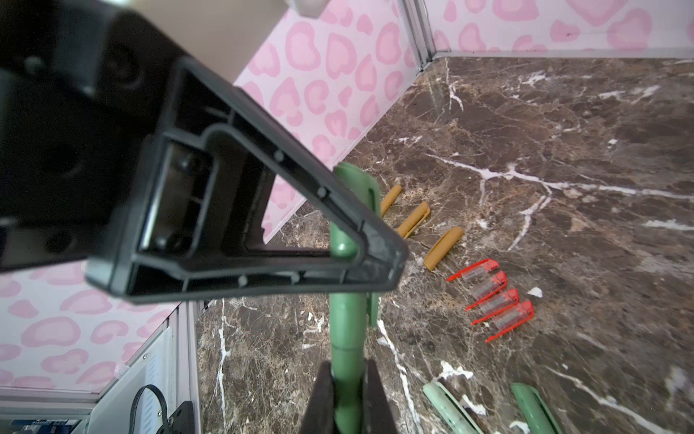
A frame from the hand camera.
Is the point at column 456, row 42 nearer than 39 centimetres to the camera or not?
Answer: no
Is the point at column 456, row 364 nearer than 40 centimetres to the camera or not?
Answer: yes
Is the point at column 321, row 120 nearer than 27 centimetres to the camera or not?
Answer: no
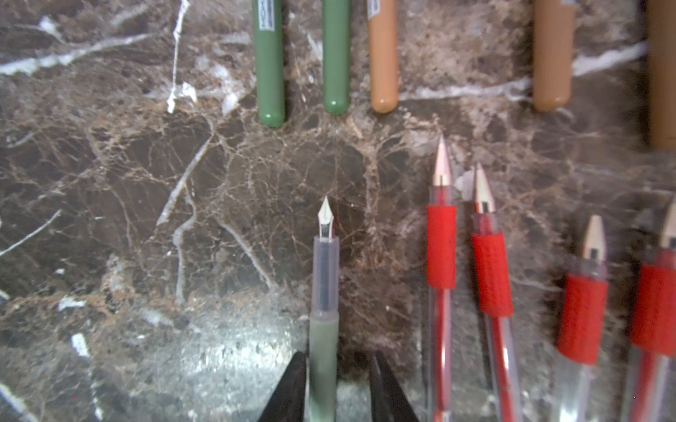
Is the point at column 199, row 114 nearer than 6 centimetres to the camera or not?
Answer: no
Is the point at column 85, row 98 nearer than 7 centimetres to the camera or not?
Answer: no
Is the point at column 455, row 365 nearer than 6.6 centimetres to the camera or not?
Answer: no
